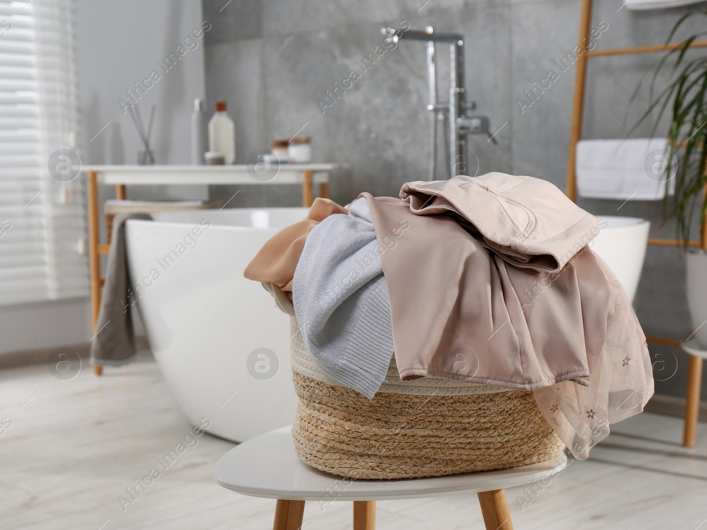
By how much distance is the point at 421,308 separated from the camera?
0.88 meters

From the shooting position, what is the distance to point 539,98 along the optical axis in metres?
2.79

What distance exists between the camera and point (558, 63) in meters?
2.72

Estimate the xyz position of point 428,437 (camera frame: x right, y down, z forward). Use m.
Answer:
(0.09, 0.21, 0.94)

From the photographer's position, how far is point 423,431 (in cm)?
93

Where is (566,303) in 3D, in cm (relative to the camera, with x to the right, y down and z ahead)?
(25, 5, 93)

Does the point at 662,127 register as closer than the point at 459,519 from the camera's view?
No

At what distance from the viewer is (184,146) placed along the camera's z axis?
3.88m

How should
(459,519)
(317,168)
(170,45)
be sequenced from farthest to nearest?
(170,45)
(317,168)
(459,519)

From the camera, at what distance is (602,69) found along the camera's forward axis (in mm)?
2623

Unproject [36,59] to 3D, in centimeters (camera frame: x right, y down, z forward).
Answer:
(-135, -88, 338)

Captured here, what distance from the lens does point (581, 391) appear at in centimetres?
97

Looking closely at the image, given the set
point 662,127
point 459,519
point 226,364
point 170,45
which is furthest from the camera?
point 170,45

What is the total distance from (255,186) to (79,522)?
2.30 metres

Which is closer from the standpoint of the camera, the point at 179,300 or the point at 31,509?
the point at 31,509

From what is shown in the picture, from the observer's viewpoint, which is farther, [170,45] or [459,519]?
[170,45]

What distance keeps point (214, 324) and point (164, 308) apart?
0.21 metres

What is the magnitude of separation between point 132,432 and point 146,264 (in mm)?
520

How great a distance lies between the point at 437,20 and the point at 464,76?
32 cm

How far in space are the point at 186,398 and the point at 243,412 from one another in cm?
23

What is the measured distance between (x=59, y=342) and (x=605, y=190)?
2.41 m

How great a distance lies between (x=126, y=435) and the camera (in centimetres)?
236

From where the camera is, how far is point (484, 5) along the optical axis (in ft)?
9.56
